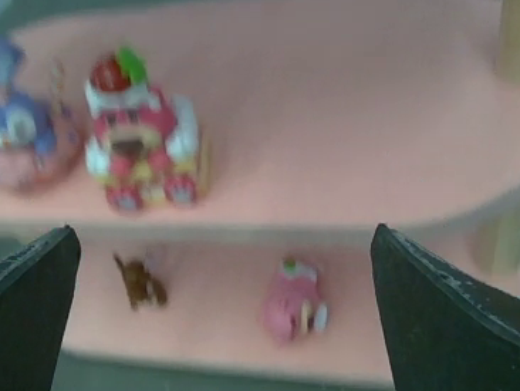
| range to the pink figurine at (293,312) | 0.36 metres. |
| depth at the brown figurine at (145,290) | 0.41 metres. |
| the pink figurine at (293,312)_width | 0.04 metres. |
| the purple bunny at (9,120) distance from viewpoint | 0.26 metres. |
| 3D distance between the purple bunny at (9,120) and the pink figurine at (293,312) | 0.21 metres. |
